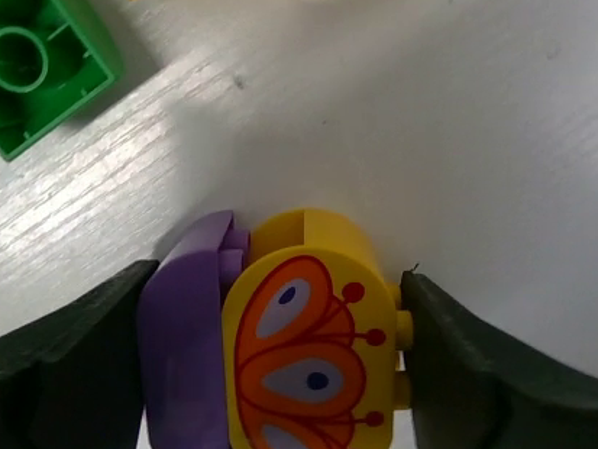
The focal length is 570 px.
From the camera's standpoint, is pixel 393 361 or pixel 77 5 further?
pixel 77 5

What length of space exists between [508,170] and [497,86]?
0.072 feet

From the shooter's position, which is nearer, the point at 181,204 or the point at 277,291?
the point at 277,291

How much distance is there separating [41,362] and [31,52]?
8.0 centimetres

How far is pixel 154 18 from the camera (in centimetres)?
13.6

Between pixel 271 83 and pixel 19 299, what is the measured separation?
9.2 centimetres

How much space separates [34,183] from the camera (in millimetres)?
148

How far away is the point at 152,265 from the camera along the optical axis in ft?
0.463

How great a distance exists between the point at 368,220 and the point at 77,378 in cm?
9.2

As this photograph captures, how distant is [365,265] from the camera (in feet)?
0.368

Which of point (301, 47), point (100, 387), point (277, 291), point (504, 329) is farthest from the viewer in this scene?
point (504, 329)

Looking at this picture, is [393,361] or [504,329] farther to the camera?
[504,329]

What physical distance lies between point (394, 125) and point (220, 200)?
1.92 inches

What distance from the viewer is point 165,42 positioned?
0.138 meters

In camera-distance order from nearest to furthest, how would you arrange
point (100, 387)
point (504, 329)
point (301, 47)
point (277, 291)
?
point (100, 387) → point (277, 291) → point (301, 47) → point (504, 329)

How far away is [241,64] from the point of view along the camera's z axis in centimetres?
14.0

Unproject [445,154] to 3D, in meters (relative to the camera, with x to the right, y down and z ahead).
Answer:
(0.038, -0.018, 0.146)

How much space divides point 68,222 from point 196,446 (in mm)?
70

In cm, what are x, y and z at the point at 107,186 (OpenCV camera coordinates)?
(-5.0, -1.0, 14.8)

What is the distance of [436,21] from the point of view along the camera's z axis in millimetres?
137

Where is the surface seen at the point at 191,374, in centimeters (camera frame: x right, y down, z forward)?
(-2.1, 3.0, 11.4)

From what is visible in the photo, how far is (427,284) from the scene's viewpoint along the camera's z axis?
0.136 meters

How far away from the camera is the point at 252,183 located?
0.148 metres
